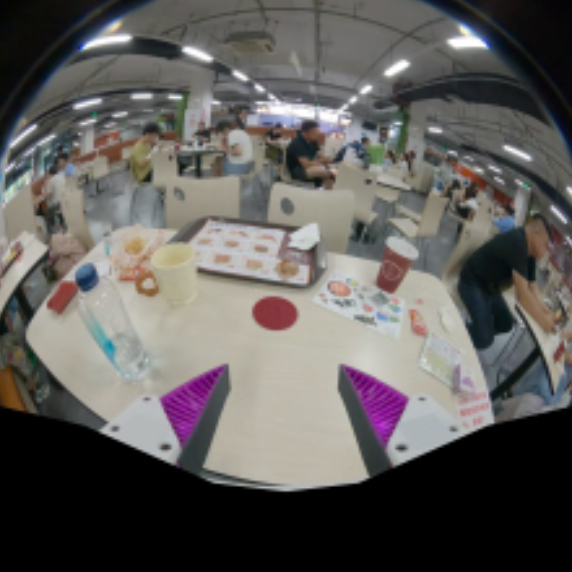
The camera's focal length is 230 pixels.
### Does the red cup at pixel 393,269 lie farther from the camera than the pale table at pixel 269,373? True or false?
true

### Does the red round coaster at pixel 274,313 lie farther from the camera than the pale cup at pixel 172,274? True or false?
true

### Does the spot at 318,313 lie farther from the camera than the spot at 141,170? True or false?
false

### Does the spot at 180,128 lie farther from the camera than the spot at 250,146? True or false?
true

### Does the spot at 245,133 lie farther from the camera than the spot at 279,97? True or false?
false

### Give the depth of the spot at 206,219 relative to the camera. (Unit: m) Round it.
0.71m

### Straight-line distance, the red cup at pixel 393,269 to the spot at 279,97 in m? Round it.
7.89m

